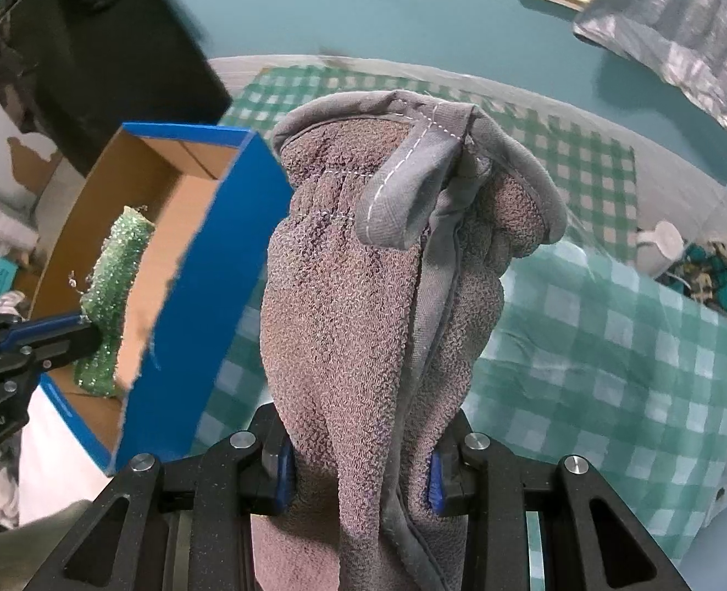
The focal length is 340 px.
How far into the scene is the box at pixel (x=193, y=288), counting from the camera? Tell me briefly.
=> 236 millimetres from the camera.
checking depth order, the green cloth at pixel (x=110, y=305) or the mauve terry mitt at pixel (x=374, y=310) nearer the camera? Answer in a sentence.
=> The mauve terry mitt is in front.
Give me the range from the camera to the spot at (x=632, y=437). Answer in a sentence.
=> The depth is 224 millimetres.
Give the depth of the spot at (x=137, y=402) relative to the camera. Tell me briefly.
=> 202 millimetres or so.
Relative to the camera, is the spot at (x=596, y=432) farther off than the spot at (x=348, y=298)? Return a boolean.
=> True
